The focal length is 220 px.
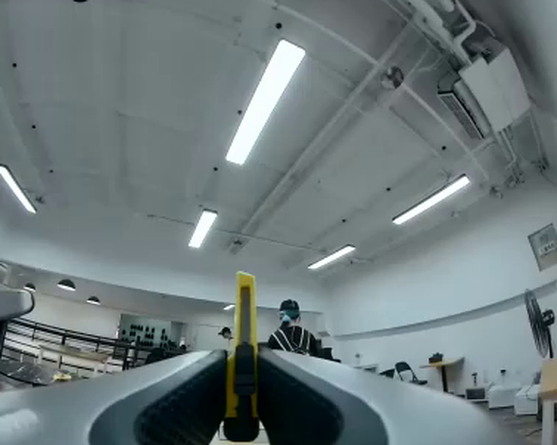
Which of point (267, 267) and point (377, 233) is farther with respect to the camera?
point (267, 267)

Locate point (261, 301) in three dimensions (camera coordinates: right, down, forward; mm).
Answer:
(-401, 2005, 5424)

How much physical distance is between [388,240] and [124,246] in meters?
6.058

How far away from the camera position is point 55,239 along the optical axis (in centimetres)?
331.9

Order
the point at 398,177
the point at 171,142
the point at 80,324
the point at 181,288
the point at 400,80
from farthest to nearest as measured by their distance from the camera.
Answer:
the point at 80,324 → the point at 181,288 → the point at 398,177 → the point at 171,142 → the point at 400,80

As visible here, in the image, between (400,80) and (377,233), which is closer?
(400,80)

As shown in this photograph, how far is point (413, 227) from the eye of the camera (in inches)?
183.23

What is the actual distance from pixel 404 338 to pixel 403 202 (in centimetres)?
290.5

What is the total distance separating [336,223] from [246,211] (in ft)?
6.140

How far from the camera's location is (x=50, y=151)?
253.8cm

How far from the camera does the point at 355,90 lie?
2.283m

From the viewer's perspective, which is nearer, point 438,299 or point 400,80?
point 400,80

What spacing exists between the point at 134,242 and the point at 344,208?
4.473 metres

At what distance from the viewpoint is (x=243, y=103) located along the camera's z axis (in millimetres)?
2563

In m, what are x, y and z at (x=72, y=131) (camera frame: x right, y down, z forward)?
(-3.023, -1.459, 2.402)

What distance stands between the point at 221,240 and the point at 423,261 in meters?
4.506

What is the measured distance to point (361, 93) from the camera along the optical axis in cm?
239.3

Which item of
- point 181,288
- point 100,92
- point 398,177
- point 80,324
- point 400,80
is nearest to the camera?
point 400,80

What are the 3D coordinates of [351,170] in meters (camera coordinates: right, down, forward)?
(1.140, -0.814, 3.426)

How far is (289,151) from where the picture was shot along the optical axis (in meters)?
3.189

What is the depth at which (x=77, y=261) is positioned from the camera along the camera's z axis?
3435 mm

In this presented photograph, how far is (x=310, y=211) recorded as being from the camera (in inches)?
168.55

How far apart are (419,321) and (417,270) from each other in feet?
3.496
